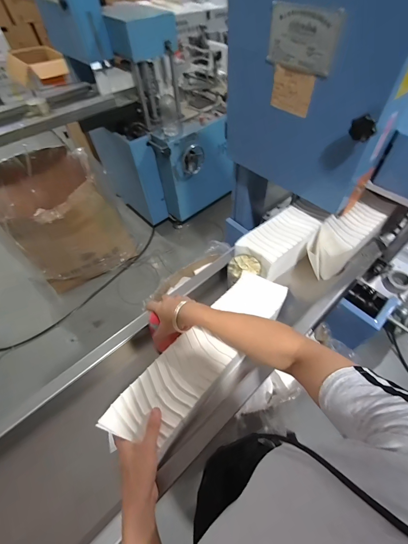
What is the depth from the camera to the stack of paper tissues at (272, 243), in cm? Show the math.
Edges: (260, 273), (321, 224)
True size parallel to the image plane ≈ 22.5 cm
Apparent size = √((321 − 260)² + (273 − 224)²) = 78 px
Focal length ≈ 250 px
Depth = focal length × true size / apparent size = 250 × 22.5 / 78 = 72.1 cm
